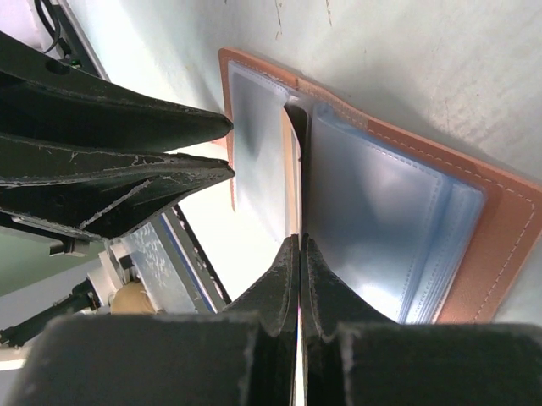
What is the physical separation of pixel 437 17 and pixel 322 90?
0.172 feet

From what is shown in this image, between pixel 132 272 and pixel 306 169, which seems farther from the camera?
pixel 132 272

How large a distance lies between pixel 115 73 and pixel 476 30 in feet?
1.216

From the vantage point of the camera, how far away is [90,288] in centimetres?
108.2

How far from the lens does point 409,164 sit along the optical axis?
11.0cm

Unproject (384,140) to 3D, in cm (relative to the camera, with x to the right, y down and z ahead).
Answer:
(3.8, -2.1, 11.9)

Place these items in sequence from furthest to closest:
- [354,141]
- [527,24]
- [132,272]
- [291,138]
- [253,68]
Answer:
1. [132,272]
2. [253,68]
3. [291,138]
4. [354,141]
5. [527,24]

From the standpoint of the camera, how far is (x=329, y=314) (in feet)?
0.240

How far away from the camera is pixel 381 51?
11.1 cm

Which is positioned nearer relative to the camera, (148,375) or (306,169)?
(148,375)

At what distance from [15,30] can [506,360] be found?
71.9 centimetres

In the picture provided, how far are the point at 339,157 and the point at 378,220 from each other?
0.090 ft

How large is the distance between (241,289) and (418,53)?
0.816 ft

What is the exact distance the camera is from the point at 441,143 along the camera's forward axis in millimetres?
104

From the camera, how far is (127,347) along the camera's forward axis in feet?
0.105

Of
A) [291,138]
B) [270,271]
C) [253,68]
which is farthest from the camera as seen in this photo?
[253,68]

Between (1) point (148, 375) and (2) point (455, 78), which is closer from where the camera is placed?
(1) point (148, 375)

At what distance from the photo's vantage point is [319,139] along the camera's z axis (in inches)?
5.55

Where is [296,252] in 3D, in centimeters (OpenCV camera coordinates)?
(0.9, 1.7, 12.2)

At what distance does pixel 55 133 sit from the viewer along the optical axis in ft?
0.616

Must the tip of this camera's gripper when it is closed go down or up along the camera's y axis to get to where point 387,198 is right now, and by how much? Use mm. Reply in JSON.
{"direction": "up", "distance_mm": 19}

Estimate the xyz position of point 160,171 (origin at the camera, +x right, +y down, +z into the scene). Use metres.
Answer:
(-0.050, -0.014, 0.171)

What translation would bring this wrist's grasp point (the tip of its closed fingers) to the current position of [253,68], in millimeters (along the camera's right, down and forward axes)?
(-20, -79, 22)

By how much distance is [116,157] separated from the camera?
164 millimetres

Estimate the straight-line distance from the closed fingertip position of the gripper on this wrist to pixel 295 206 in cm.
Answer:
1.7

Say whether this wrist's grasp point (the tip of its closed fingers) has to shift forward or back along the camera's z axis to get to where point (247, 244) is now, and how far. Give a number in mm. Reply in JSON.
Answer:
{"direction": "forward", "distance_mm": 110}

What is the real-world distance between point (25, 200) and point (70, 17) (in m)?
0.387
